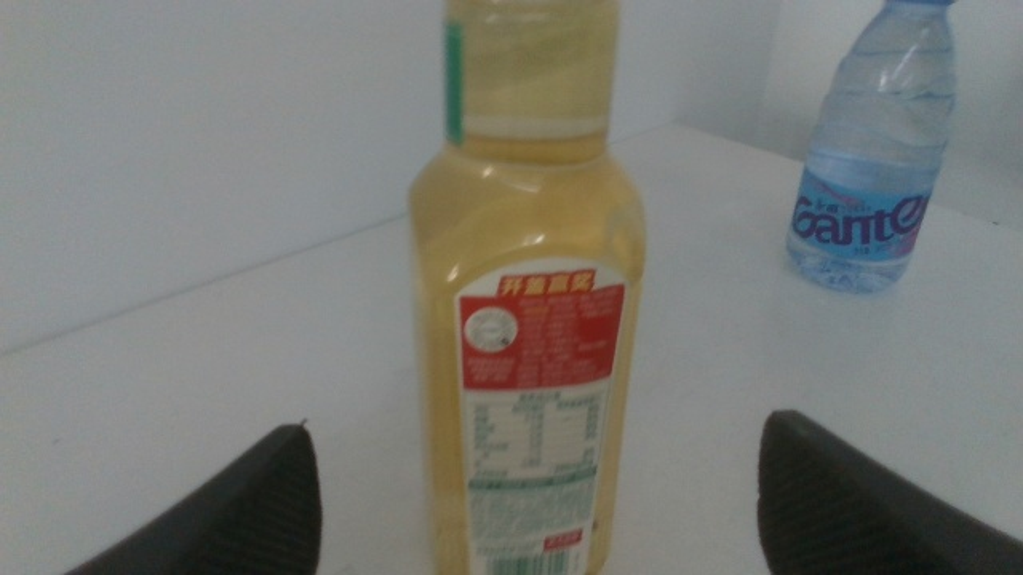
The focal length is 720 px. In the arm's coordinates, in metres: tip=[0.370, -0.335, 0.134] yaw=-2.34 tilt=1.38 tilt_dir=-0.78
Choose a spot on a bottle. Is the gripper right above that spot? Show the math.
Bottle: pixel (879, 138)
Spot straight below the gripper: below the picture
Error right in the picture ≈ 0.174 m
Error up in the picture ≈ 0.248 m
Picture right, in the arm's axes = (cos(yaw), sin(yaw)) = (cos(-2.34), sin(-2.34)) = (-0.696, -0.718)
Picture up, in the arm's axes = (-sin(yaw), cos(yaw)) = (0.718, -0.696)
Move = error right × picture right + error up × picture up = 0.174 × (-0.696, -0.718) + 0.248 × (0.718, -0.696) = (0.057, -0.298) m
New position = tip + move = (0.370, -0.335) + (0.057, -0.298) = (0.427, -0.633) m
Length of the move = √(0.057² + (-0.298)²) = 0.303 m
Lined up (within 0.02 m)? 0.303 ≥ 0.02, so no
